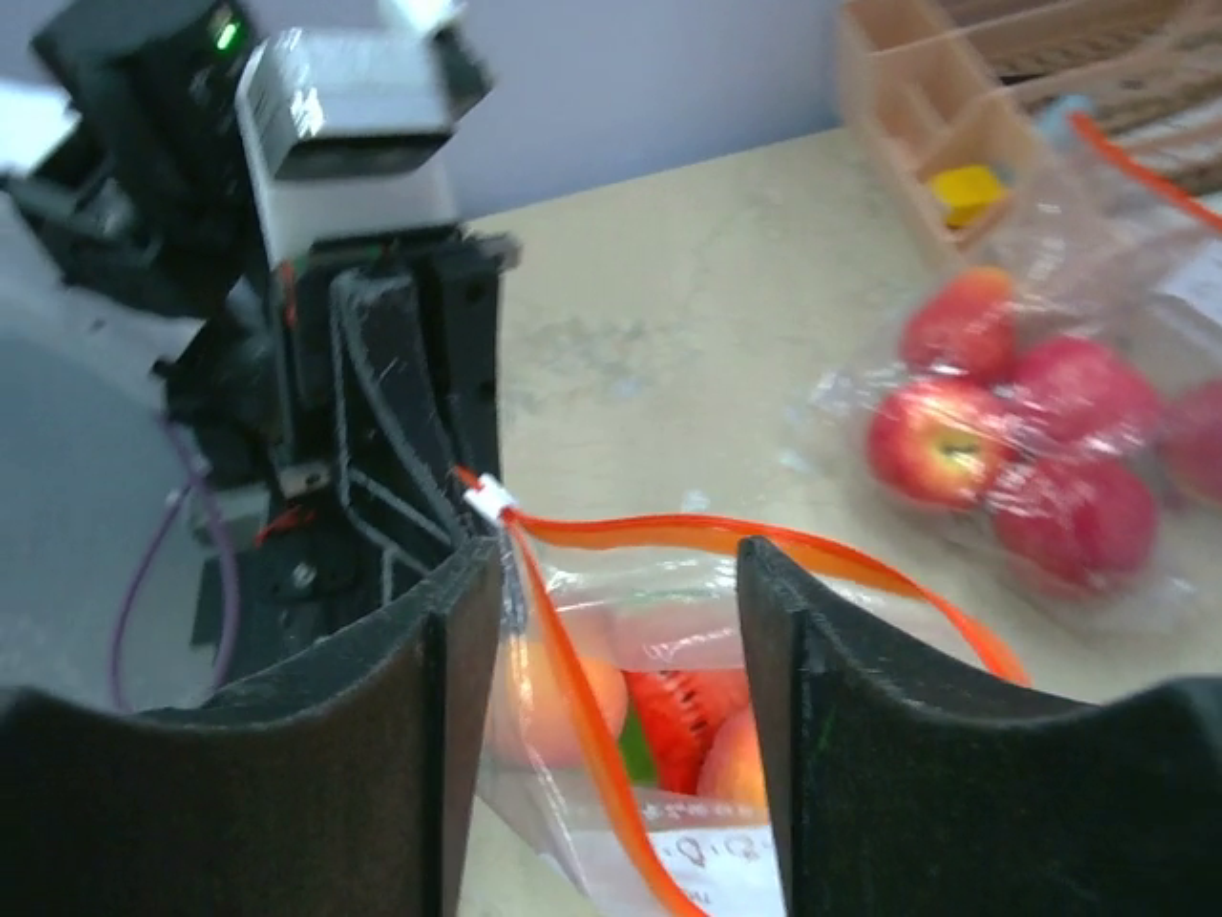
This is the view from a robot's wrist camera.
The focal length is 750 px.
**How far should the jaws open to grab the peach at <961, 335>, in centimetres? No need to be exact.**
Approximately 6 centimeters.

